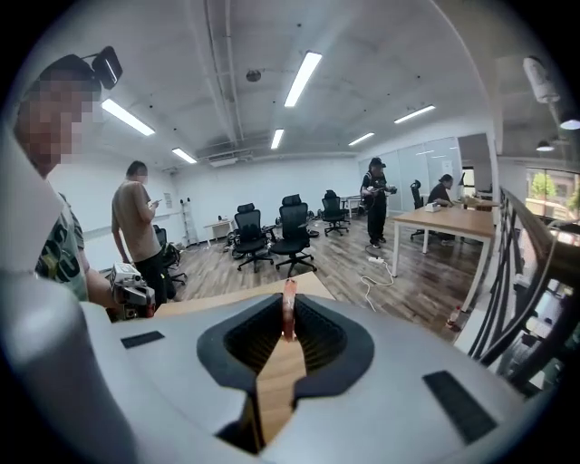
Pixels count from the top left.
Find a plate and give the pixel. No plate visible
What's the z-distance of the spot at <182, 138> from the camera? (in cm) 283
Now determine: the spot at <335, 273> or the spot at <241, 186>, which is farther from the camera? spot at <241, 186>
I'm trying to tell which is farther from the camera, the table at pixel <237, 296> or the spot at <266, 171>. spot at <266, 171>
